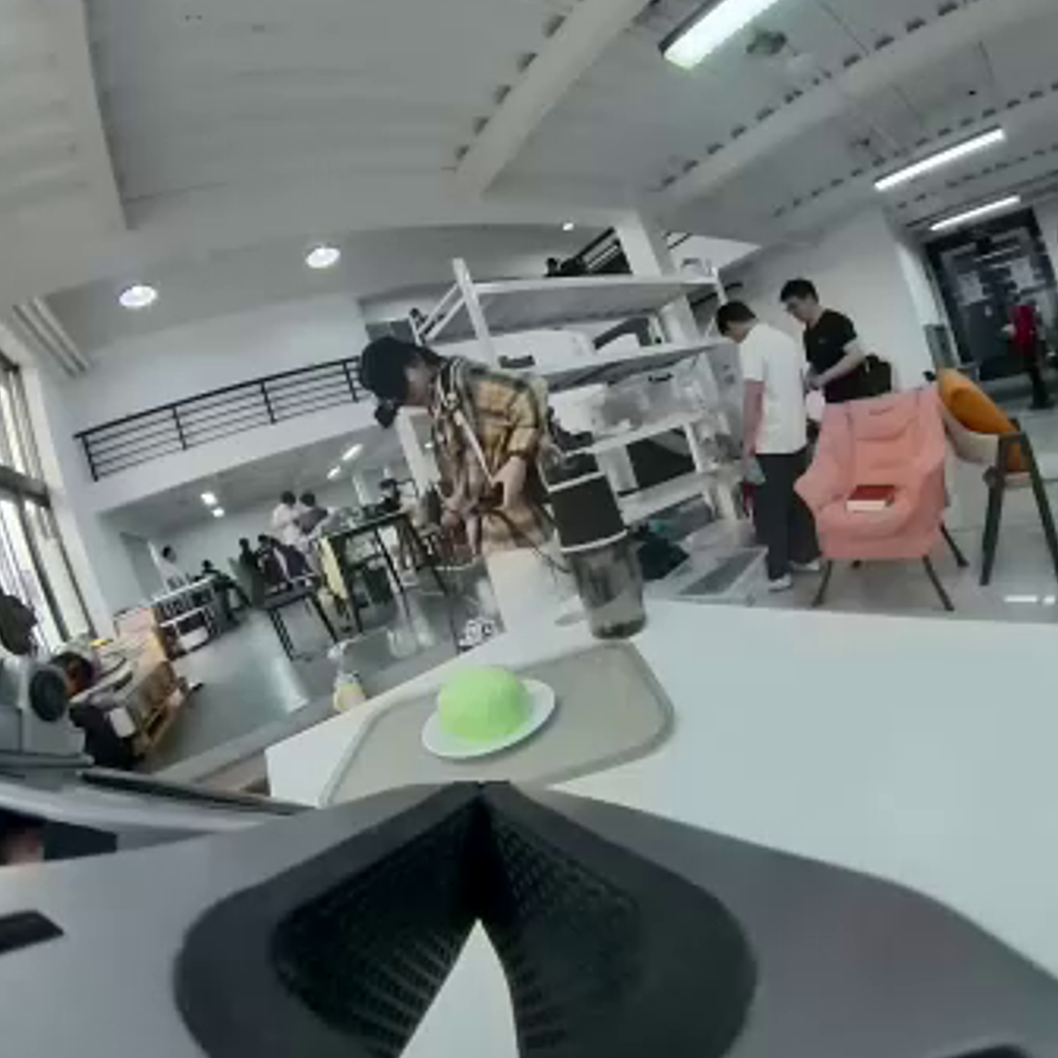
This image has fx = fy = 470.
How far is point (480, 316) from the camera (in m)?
1.983
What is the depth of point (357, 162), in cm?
213.3
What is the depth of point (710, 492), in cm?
347.2
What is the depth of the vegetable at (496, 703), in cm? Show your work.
True span ≈ 9.2 cm
Opposite edges: (439, 703), (527, 703)
Span in pixels = 527 - 439 = 88 px
Depth = focal length * true span / span in pixels = 470 * 9.2 / 88 = 49.1 cm
